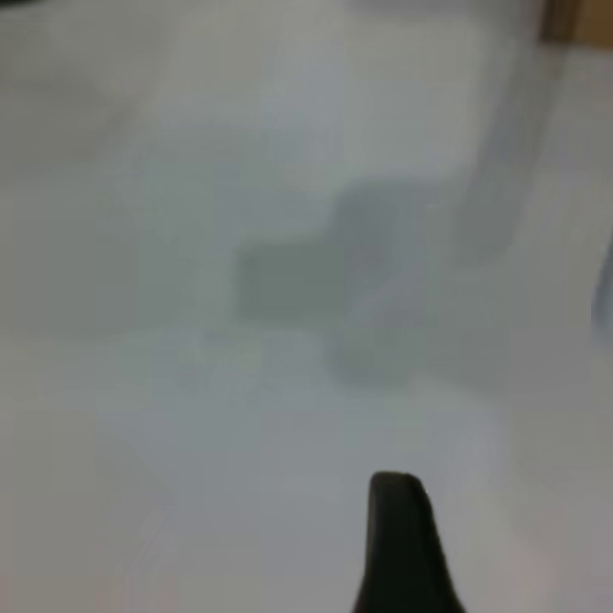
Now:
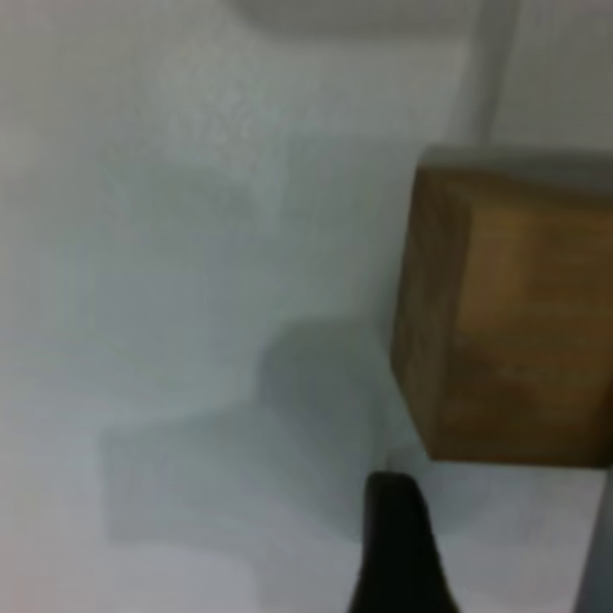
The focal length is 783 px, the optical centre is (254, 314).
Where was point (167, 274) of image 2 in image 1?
[375, 16]
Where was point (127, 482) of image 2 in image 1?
[336, 164]
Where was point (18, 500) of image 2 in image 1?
[266, 175]
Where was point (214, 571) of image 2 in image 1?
[387, 231]
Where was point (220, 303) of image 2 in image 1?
[407, 37]
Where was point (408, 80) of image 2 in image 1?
out of view
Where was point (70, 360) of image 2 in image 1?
[309, 76]
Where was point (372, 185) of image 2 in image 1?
out of view
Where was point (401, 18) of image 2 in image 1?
out of view
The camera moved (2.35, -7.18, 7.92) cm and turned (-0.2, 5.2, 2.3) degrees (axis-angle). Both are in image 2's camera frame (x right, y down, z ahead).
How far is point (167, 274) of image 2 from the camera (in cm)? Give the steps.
Match in image 1: (375, 16)
Lens distortion: small
With the camera's turn undone = (375, 16) rotated by (0.2, -5.2, -2.3) degrees = (291, 12)
Parallax in y = 12 - 274 = -262 px
Pixels from centre = 12 - 314 = -302 px
Depth = (focal length * move down - pixels from centre * move ahead) / parallax = (783 * (-7.18) - (-302) * 7.92) / (-262) = (-5621.94 - (-2391.84)) / (-262) = -3230.1 / (-262) = 12.3 cm
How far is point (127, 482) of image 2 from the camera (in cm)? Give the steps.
Match in image 1: (336, 164)
Lens distortion: small
With the camera's turn undone = (336, 164) rotated by (0.2, -5.2, -2.3) degrees = (259, 160)
Parallax in y = 160 - 482 = -322 px
Pixels from centre = 160 - 314 = -154 px
Depth = (focal length * move down - pixels from centre * move ahead) / parallax = (783 * (-7.18) - (-154) * 7.92) / (-322) = (-5621.94 - (-1219.68)) / (-322) = -4402.26 / (-322) = 13.7 cm
